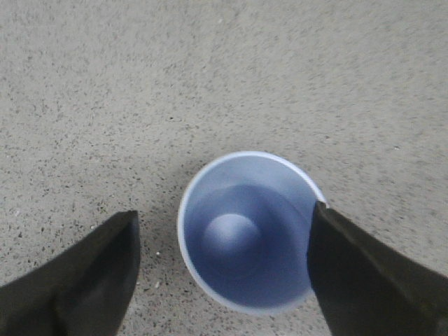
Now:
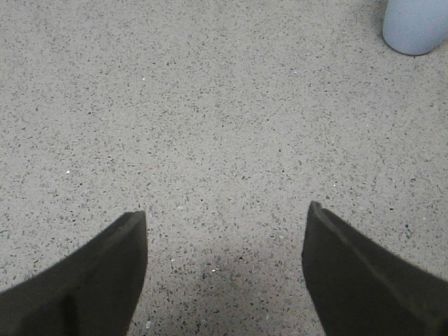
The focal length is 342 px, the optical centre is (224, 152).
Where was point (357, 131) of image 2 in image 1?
out of view
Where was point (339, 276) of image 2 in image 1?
on the gripper
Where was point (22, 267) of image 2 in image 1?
out of view
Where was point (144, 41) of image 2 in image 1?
hidden
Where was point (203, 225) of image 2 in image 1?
out of view
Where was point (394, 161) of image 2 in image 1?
out of view
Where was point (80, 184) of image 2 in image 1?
out of view
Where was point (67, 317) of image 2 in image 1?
on the gripper
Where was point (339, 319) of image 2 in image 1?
on the gripper
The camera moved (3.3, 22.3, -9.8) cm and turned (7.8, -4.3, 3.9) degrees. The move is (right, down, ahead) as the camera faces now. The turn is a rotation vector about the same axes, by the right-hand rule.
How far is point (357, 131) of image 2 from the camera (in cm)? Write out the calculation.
In image 1: out of view, so can't triangulate
Depth ≈ 30.4 cm
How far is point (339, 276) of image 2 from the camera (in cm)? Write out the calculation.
In image 1: it moves with the camera, so can't triangulate
Depth ≈ 9.1 cm
